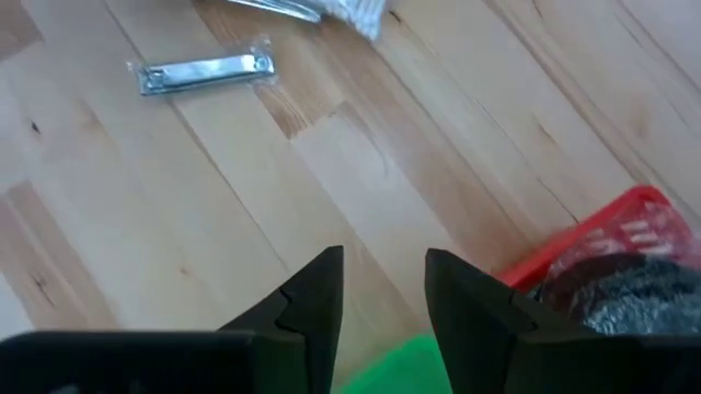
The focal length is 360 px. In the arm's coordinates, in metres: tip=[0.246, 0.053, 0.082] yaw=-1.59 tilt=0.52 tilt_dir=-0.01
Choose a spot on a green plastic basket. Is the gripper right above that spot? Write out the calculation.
Green plastic basket: pixel (408, 372)
Going straight down, the gripper lands at: (371, 258)
Gap right in the image ≈ 0.012 m
Gap up in the image ≈ -0.047 m
Image right, in the arm's axes = (cos(yaw), sin(yaw)) = (cos(-1.59), sin(-1.59)) = (-0.019, -1.000)
Image up, in the arm's axes = (-sin(yaw), cos(yaw)) = (1.000, -0.019)
Move = gap right × image right + gap up × image up = 0.012 × (-0.019, -1.000) + (-0.047) × (1.000, -0.019) = (-0.047, -0.011) m
Goal = tip + move = (0.246, 0.053) + (-0.047, -0.011) = (0.199, 0.042) m
Distance to move = √((-0.047)² + (-0.011)²) = 0.048 m
Lined up (within 0.02 m)? 0.048 ≥ 0.02, so no
